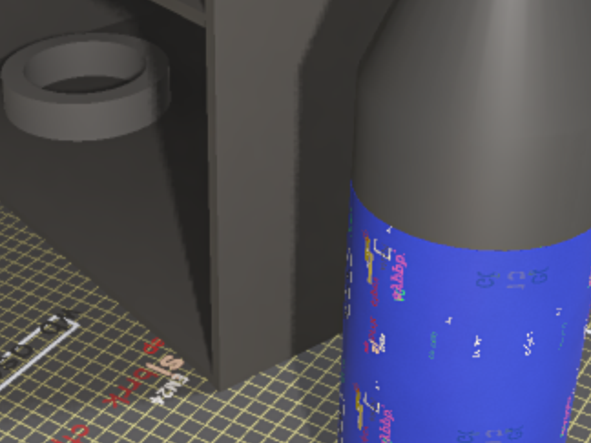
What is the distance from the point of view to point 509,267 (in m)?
0.354

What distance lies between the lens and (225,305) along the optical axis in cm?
50.4

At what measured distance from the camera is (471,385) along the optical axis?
376 millimetres

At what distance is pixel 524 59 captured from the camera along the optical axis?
0.328 metres

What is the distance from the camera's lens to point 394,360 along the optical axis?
38.2 centimetres

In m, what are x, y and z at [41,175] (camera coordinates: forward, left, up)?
(0.670, 0.142, 0.026)

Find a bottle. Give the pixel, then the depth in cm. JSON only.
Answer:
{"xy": [480, 186], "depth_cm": 34.0}

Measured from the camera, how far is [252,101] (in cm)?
46.4

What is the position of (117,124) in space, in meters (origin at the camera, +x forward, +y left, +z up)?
(0.707, 0.104, 0.057)

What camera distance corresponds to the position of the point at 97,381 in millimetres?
528

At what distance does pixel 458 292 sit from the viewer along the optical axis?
359mm
